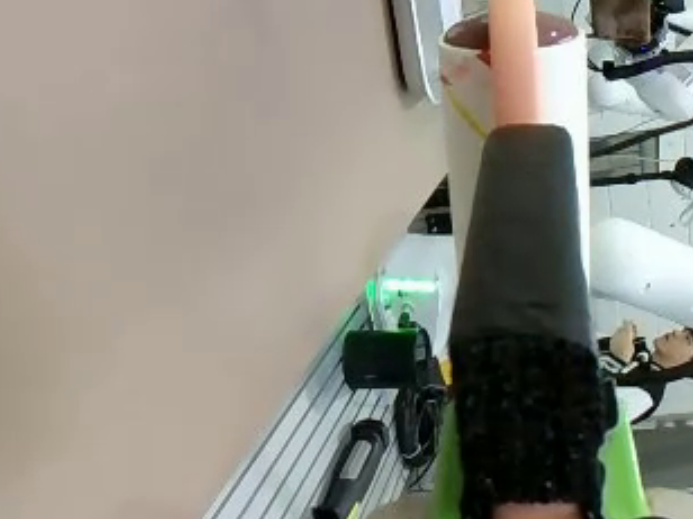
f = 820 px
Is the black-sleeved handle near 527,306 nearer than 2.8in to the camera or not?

no

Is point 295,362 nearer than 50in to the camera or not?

yes

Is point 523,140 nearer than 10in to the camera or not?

yes

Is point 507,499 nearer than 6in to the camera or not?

yes

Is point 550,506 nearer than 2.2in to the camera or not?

no

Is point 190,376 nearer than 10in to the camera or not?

no

